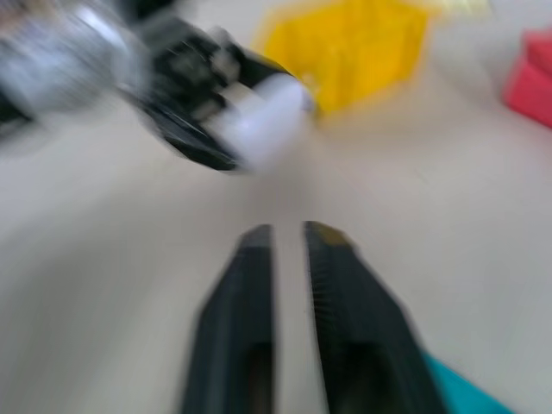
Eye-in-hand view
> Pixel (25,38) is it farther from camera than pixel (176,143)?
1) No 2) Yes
2) Yes
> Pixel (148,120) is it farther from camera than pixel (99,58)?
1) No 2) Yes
1) No
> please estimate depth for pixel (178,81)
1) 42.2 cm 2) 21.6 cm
2) 21.6 cm
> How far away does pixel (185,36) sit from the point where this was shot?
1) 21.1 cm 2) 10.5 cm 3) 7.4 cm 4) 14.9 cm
1) 21.1 cm
